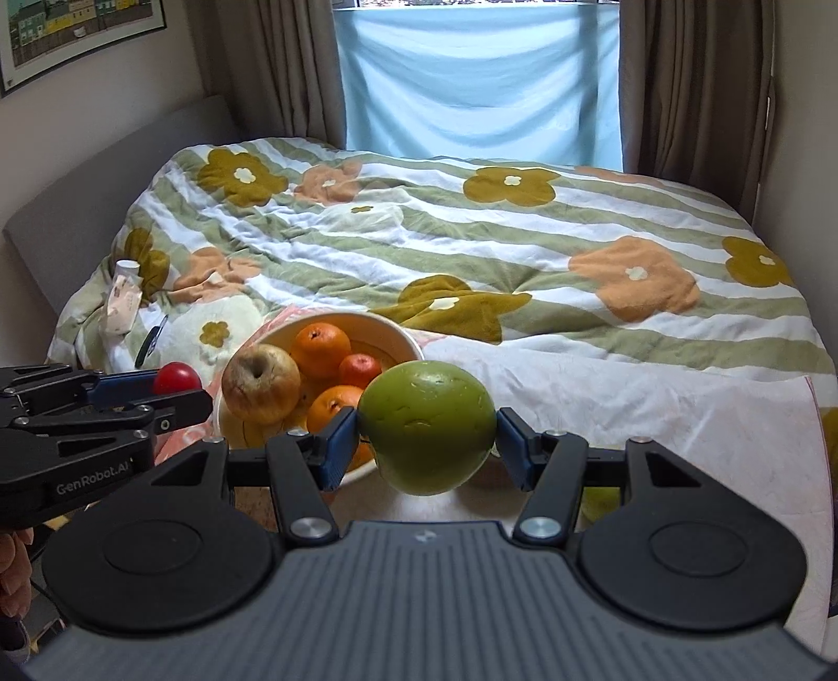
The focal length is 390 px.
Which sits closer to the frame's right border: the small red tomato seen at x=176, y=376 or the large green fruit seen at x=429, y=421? the large green fruit
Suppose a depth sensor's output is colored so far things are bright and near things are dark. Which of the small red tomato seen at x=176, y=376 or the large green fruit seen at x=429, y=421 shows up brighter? the small red tomato
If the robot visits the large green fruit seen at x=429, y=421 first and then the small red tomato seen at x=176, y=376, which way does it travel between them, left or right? left
